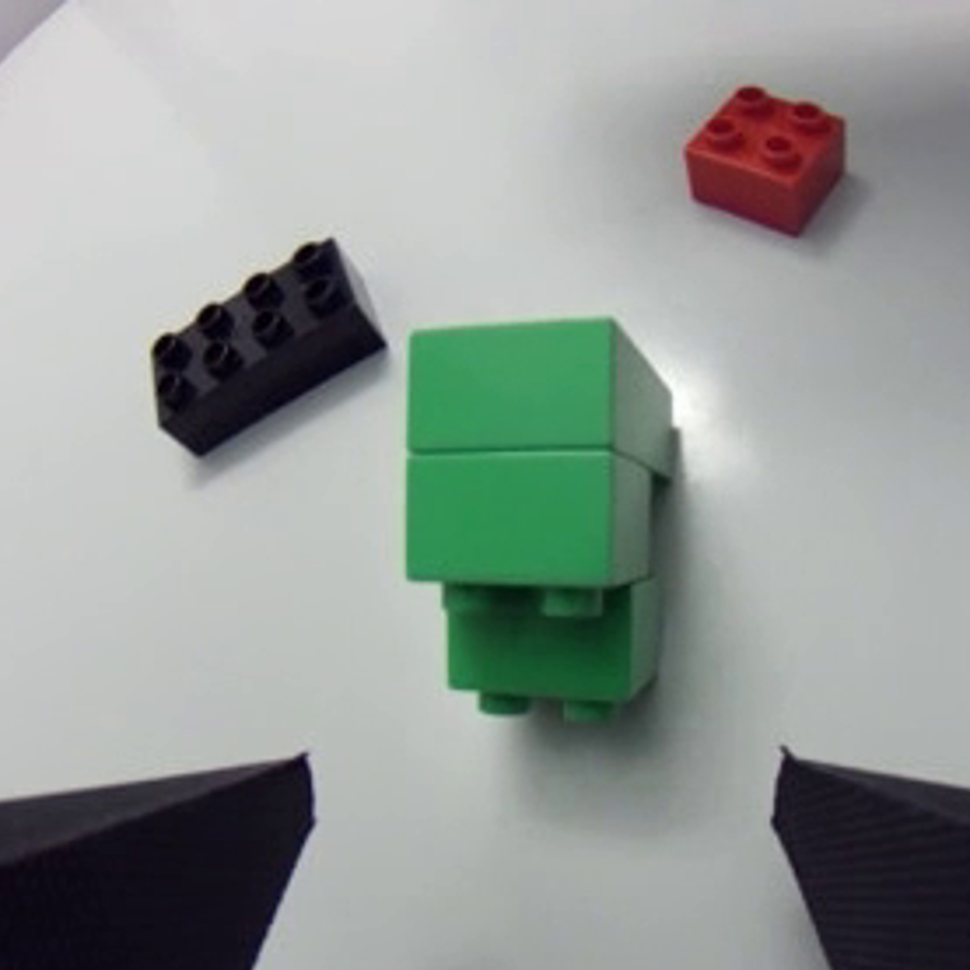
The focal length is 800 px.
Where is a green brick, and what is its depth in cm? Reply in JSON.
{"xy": [523, 386], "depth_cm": 11.1}
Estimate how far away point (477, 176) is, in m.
0.219
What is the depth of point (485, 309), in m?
0.198
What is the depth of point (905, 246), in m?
0.172
